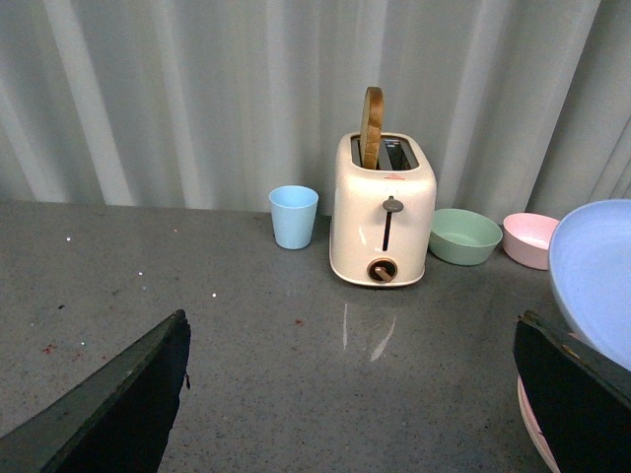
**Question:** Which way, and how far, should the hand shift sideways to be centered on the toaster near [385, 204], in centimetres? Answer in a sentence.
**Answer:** I need to move sideways to line up with the toaster near [385, 204], and the move is 7.5 cm to the right.

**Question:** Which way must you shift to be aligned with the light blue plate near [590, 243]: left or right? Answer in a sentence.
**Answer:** To reach the light blue plate near [590, 243], the hand has to go right.

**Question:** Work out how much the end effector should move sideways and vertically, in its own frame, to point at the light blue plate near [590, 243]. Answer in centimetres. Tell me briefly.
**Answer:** It's 23.0 cm to the right and 10.1 cm down.

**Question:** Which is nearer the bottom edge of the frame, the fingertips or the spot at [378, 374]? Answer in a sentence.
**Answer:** The spot at [378, 374] is closer to the bottom edge than the fingertips.

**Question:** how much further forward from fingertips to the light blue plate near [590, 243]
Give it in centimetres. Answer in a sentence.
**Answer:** Counting only the direction the gripper points, the light blue plate near [590, 243] is ahead of the jaw tips by 21.5 cm.

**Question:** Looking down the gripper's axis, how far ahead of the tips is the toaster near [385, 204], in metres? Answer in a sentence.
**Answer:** The axial distance from the jaws to the toaster near [385, 204] is 0.350 m.

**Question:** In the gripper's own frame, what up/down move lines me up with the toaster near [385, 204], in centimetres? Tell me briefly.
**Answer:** Move 12.5 cm down.

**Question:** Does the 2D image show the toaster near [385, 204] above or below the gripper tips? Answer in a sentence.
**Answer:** In the 2D image, the toaster near [385, 204] is above the gripper tips.

